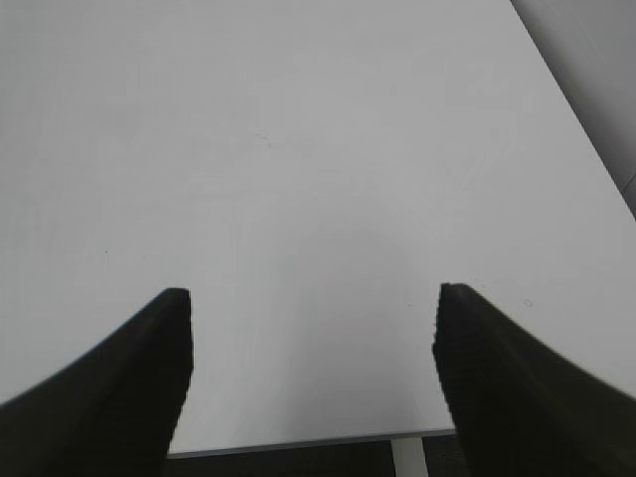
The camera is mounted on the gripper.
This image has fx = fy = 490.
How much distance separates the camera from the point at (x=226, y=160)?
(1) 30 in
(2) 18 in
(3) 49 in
(2) 18 in
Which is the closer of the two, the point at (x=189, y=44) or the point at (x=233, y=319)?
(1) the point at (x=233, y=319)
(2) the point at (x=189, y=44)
(1) the point at (x=233, y=319)
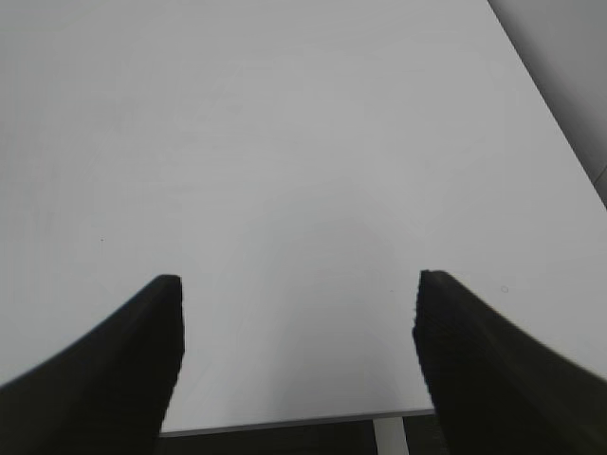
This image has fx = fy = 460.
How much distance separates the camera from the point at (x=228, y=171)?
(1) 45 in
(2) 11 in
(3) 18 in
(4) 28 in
(3) 18 in
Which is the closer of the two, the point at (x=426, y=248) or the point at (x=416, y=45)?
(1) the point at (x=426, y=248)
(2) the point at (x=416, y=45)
(1) the point at (x=426, y=248)
